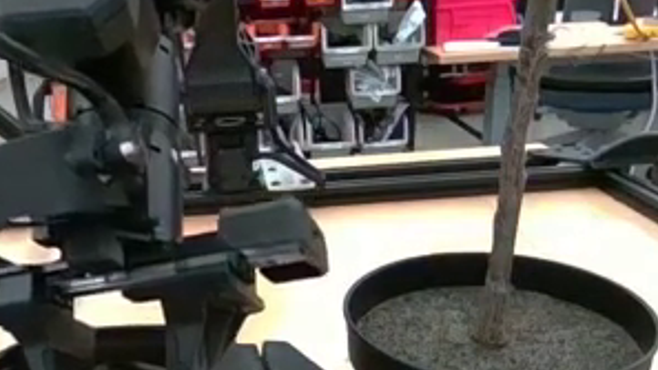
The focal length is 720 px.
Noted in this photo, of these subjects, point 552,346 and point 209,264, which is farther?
point 552,346

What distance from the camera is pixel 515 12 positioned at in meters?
2.630

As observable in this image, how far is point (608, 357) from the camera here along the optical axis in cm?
30.2

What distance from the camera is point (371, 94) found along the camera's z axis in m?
2.306

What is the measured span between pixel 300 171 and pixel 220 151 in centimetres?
8.3

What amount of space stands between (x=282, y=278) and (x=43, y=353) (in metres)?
0.112

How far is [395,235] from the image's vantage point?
0.643 m

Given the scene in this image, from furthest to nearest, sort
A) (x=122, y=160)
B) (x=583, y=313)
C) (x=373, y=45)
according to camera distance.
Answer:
1. (x=373, y=45)
2. (x=583, y=313)
3. (x=122, y=160)

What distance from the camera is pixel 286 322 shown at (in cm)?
50.4

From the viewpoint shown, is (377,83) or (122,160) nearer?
(122,160)

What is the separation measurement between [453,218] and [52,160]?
1.542 feet

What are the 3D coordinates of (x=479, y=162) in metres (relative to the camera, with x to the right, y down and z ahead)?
(0.146, -0.020, 0.775)

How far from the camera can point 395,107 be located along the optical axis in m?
2.349

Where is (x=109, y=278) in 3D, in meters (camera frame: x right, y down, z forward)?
(-0.094, 0.039, 0.294)

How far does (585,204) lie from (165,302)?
1.718ft

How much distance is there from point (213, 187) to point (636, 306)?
469 mm

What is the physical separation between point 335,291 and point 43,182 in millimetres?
317

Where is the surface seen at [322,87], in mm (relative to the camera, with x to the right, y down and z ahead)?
(-35, -308, 2366)

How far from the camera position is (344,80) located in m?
2.347

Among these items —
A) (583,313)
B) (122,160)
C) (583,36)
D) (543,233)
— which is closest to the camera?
(122,160)

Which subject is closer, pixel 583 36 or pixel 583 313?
pixel 583 313

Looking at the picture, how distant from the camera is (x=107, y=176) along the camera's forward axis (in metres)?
0.266

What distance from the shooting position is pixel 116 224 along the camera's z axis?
282 mm
